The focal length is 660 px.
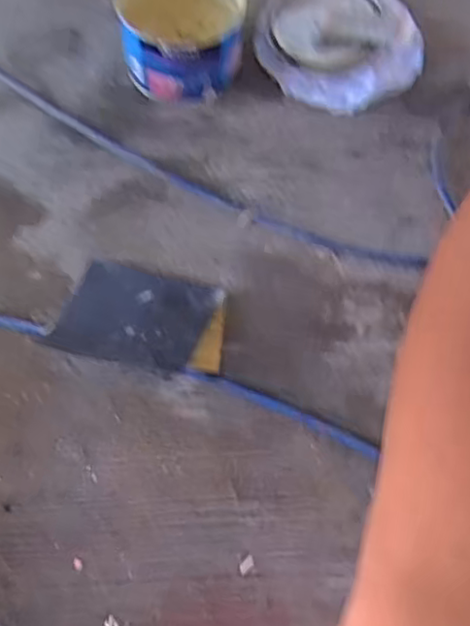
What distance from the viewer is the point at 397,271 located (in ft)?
2.219

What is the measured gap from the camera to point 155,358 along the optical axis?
60.5 cm

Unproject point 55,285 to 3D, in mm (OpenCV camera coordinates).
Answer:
(-179, -25, 658)

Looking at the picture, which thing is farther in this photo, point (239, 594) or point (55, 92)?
point (55, 92)

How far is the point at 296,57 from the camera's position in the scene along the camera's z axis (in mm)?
793

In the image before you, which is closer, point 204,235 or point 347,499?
point 347,499

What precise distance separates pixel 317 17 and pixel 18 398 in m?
0.549

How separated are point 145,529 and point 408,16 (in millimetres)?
651

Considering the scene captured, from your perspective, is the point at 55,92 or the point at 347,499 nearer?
the point at 347,499

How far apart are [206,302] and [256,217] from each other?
4.33 inches

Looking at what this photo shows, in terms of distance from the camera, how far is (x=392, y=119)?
0.759 meters

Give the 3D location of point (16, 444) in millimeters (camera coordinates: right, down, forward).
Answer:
(-199, 121, 589)

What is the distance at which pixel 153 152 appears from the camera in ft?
2.407

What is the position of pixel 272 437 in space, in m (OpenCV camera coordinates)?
(0.034, 0.115, 0.591)

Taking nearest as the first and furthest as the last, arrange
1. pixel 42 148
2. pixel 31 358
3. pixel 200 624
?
pixel 200 624
pixel 31 358
pixel 42 148

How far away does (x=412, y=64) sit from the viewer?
789 millimetres

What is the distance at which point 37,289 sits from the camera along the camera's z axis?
65.4cm

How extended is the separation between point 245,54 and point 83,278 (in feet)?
1.129

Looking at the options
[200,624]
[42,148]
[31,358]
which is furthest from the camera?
[42,148]

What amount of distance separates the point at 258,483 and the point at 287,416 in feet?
0.218

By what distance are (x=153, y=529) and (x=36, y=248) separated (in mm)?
311

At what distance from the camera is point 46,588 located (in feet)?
1.754

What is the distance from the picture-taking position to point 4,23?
811 millimetres
